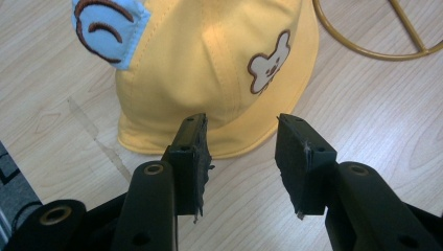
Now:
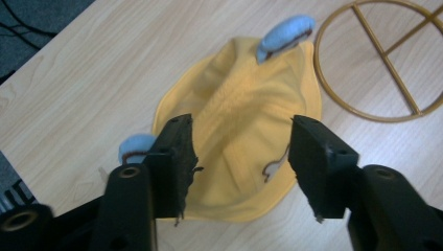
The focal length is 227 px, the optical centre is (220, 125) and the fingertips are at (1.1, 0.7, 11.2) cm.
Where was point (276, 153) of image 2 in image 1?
[265, 44]
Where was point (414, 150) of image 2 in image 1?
[419, 89]
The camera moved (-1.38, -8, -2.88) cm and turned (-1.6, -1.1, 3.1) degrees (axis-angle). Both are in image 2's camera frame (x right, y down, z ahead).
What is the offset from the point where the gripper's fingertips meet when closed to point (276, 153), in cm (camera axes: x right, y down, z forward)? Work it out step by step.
Match in image 1: (265, 44)
Lens distortion: small
With the camera's turn undone = (265, 44) rotated by (1.6, 1.1, -3.1) degrees = (265, 34)
Disparity in y = 34 - 153 = -119 px
Pixels from centre = 34 - 125 = -91 px
Depth = (focal length * move down - pixels from centre * move ahead) / disparity = (227 * (-8) - (-91) * (-2.88)) / (-119) = (-1816 - 262.08) / (-119) = -2078.08 / (-119) = 17.5 cm
Right of the camera = (x - centre x) * depth / focal length = (276 - 220) * 17.5 / 227 = 4.3 cm
Down from the camera = (y - centre y) * depth / focal length = (153 - 125) * 17.5 / 227 = 2.2 cm
From the fingertips = (right, down, depth) - fingertips = (4.3, 2.2, 17.5) - (1.1, 0.7, 11.2) = (3.2, 1.5, 6.3) cm
Is that point where the fingertips would close? no
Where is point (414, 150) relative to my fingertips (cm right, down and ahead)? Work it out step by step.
Match in image 1: (419, 89)
Lens distortion: small
With the camera's turn undone = (419, 89) rotated by (1.6, 1.1, -3.1) degrees = (426, 71)
Disparity in y = 71 - 150 = -79 px
Pixels from centre = 71 - 125 = -54 px
Depth = (focal length * move down - pixels from centre * move ahead) / disparity = (227 * (-8) - (-54) * (-2.88)) / (-79) = (-1816 - 155.52) / (-79) = -1971.52 / (-79) = 25.0 cm
Right of the camera ≈ 21.6 cm
Down from the camera ≈ 2.8 cm
From the fingertips = (right, down, depth) - fingertips = (21.6, 2.8, 25.0) - (1.1, 0.7, 11.2) = (20.5, 2.1, 13.8) cm
Is that point where the fingertips would close? no
